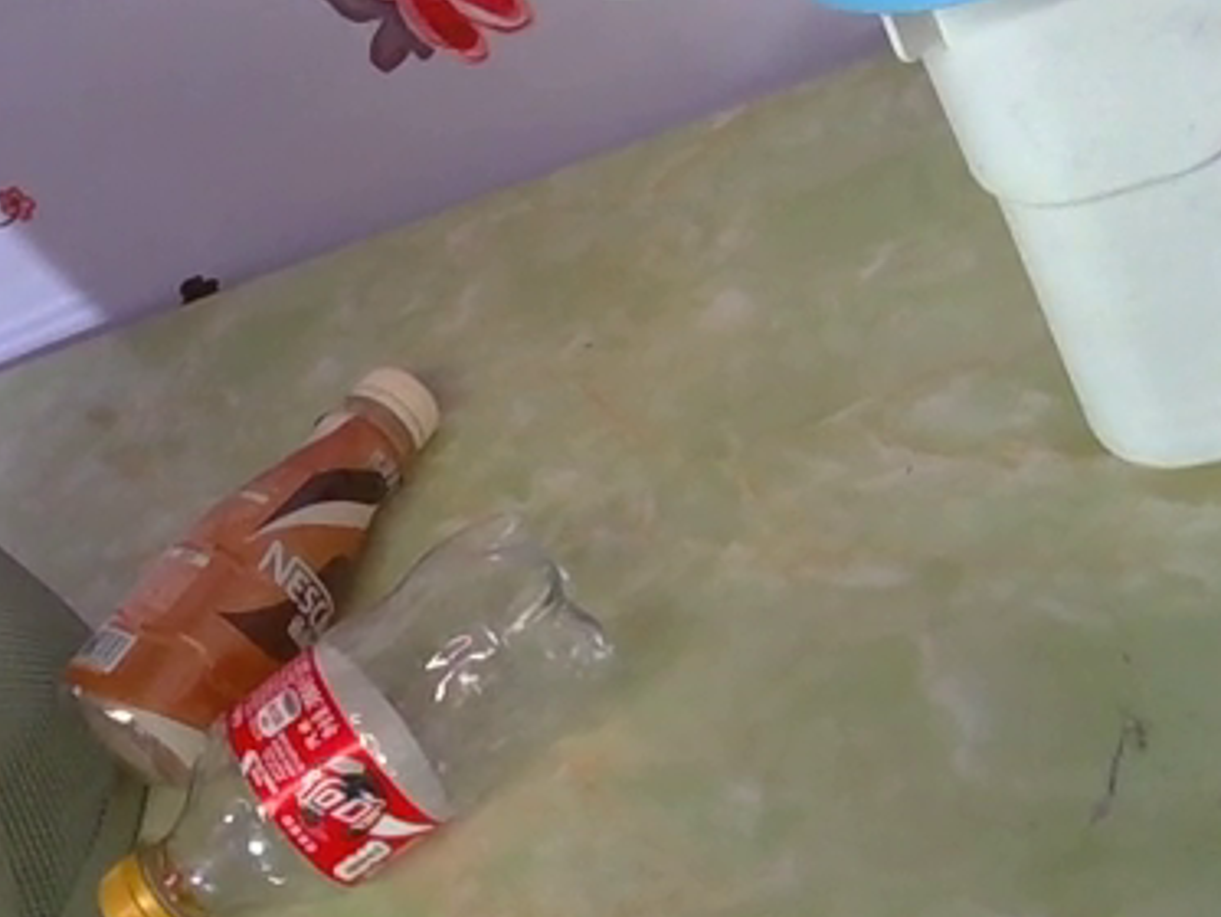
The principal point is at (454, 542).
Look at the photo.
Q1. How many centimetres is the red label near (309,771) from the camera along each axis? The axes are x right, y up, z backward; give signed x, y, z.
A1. [-3.8, -5.9, -33.0]

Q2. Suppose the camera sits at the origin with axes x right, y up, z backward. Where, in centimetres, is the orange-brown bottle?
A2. [-6.6, -1.5, -40.2]

